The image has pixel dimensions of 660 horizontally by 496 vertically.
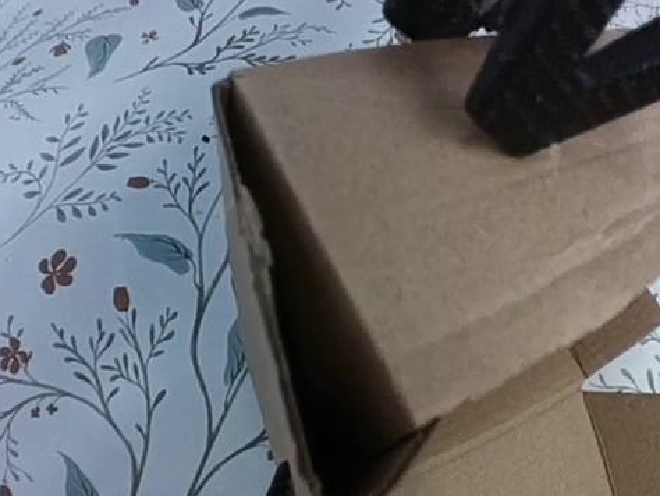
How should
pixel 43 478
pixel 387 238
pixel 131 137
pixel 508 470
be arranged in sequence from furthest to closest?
1. pixel 131 137
2. pixel 508 470
3. pixel 43 478
4. pixel 387 238

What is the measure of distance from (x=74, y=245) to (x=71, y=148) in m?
0.05

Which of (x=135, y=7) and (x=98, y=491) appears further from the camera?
(x=135, y=7)

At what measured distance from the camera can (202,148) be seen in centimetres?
19.0

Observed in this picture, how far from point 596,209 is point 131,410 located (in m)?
0.14

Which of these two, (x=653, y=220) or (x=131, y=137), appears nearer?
(x=653, y=220)

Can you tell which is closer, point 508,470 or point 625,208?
point 625,208

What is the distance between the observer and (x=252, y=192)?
0.07 metres

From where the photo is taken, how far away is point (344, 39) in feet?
0.76

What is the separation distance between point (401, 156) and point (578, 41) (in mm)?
28

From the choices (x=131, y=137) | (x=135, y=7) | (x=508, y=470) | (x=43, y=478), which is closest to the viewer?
(x=43, y=478)

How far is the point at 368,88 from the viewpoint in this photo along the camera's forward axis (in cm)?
6.9

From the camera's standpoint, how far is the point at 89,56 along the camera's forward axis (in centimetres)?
20.7

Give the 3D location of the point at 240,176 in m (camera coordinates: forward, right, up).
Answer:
(0.071, -0.014, 0.011)

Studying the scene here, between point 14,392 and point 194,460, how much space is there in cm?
6.8

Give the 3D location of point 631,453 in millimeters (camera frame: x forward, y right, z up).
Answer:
(152, 121, -82)

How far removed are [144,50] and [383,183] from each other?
0.20 meters

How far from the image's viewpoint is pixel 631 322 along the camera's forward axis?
0.18 m

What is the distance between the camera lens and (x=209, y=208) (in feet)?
0.58

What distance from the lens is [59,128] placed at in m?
0.18

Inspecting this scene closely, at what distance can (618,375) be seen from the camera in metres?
0.17

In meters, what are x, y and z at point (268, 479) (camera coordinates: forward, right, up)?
(0.138, -0.019, -0.074)

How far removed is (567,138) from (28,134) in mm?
211
